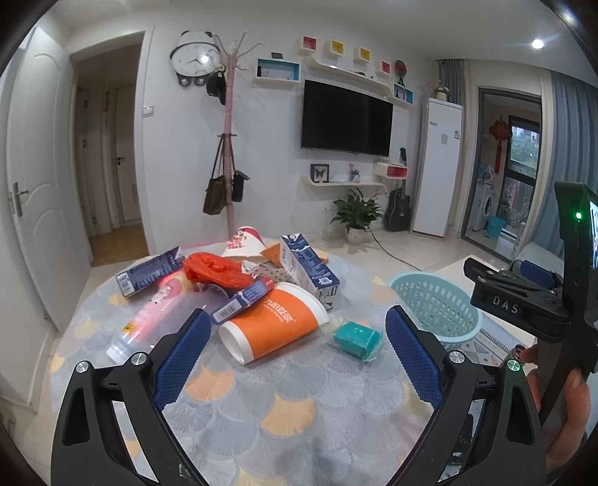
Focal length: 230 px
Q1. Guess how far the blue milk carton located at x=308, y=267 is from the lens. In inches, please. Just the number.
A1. 13

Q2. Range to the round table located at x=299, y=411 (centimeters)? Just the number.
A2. 19

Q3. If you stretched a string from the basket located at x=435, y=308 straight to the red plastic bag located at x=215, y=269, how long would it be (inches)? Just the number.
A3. 24

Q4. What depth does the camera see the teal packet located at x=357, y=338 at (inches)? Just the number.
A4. 10

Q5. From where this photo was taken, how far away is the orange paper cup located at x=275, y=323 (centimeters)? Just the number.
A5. 25

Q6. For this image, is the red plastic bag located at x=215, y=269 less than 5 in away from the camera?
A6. No.

